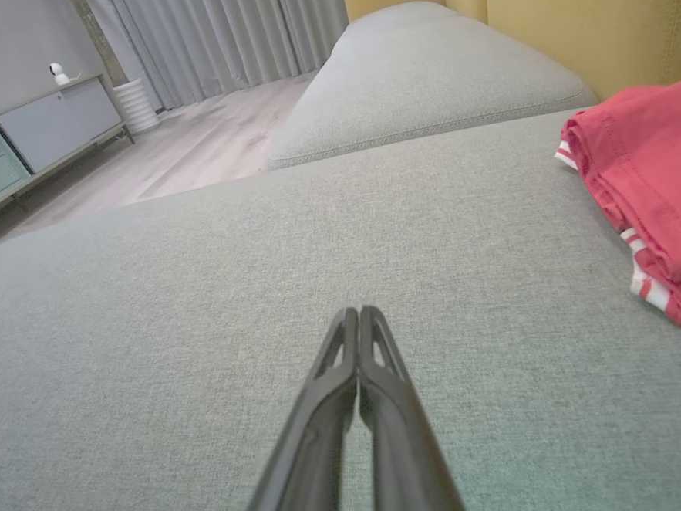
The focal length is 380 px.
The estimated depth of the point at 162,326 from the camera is 25.2 cm.
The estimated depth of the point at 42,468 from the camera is 19.7 cm.
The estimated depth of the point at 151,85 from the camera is 378.7 cm.
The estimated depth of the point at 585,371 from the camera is 15.7 cm.
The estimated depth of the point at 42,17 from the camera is 271.4 cm.
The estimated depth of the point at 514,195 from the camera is 26.9 cm.
